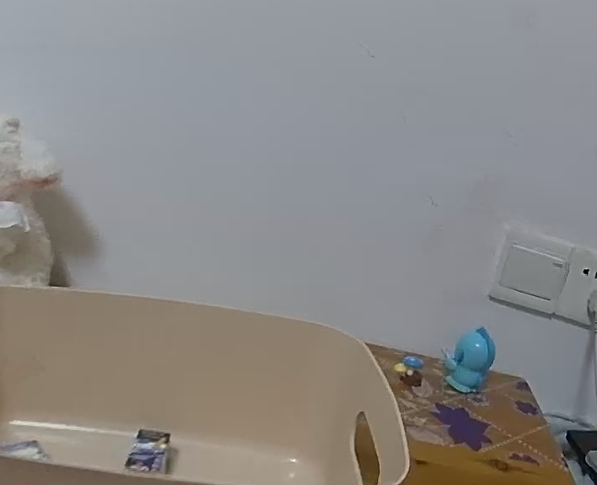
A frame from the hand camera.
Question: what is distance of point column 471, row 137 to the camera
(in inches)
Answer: Around 26.9 in.

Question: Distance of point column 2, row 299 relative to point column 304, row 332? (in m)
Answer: Estimated: 0.226 m.

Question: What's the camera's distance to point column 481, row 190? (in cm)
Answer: About 69.8 cm.

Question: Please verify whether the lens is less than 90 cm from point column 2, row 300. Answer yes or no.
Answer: Yes

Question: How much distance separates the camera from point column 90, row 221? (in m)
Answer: Point column 90, row 221 sits about 0.727 m away.

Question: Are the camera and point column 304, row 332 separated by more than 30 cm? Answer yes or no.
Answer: Yes

